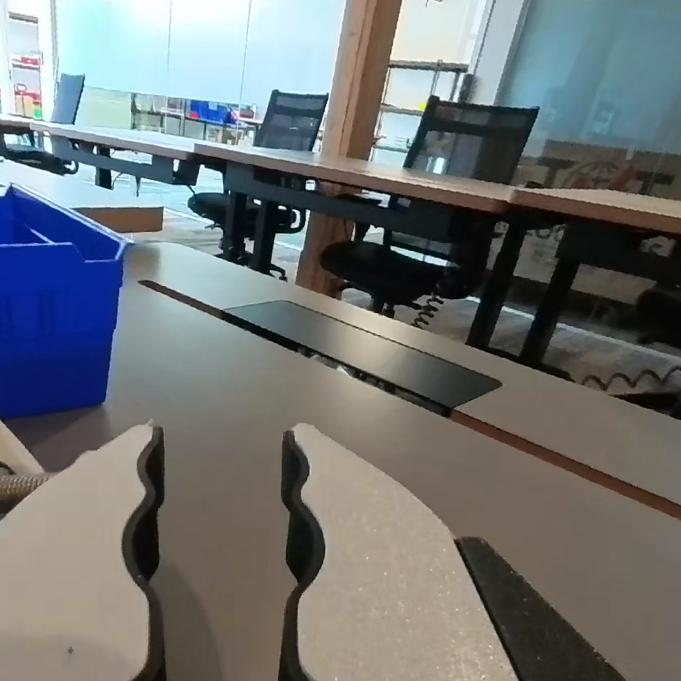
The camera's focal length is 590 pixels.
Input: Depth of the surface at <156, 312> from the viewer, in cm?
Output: 56.1 cm
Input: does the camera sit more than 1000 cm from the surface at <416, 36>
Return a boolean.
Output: false
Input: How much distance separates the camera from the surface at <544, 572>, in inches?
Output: 11.4 in
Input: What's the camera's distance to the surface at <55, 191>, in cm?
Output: 84.0 cm
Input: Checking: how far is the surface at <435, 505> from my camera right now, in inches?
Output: 13.0 in
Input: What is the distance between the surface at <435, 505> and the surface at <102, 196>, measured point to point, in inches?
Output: 28.5 in
